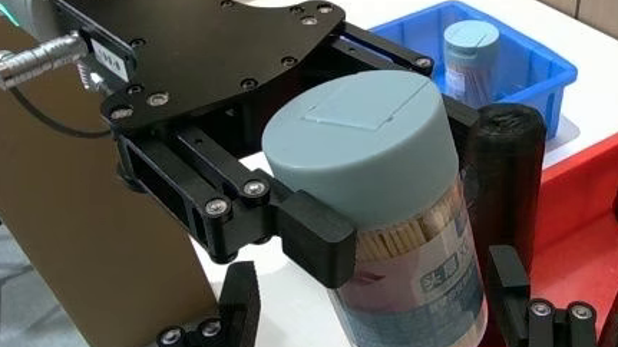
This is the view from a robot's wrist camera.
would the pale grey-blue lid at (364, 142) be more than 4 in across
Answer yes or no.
no

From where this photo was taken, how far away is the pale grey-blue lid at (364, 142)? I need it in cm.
Estimated at 13.1 cm.

